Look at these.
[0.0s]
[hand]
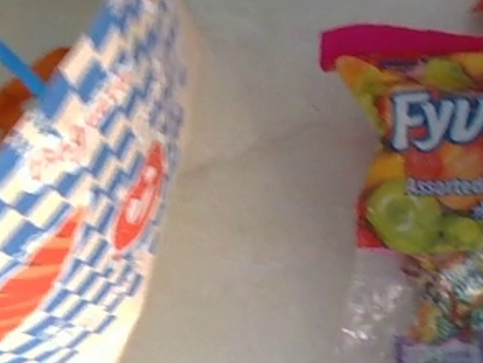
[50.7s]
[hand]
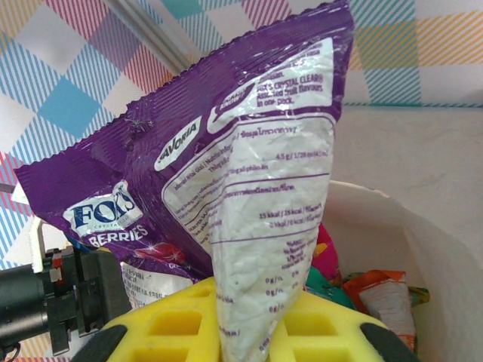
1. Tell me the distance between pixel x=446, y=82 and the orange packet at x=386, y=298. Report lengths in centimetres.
approx. 36.2 centimetres
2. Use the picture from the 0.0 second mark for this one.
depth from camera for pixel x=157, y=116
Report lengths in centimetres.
approx. 27.3 centimetres
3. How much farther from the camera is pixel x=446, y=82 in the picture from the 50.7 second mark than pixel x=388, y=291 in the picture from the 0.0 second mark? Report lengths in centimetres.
11.6 centimetres
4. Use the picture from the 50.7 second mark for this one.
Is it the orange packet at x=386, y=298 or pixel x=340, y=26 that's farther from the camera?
the orange packet at x=386, y=298
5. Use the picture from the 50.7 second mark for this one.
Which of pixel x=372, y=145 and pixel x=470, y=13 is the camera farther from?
pixel x=372, y=145
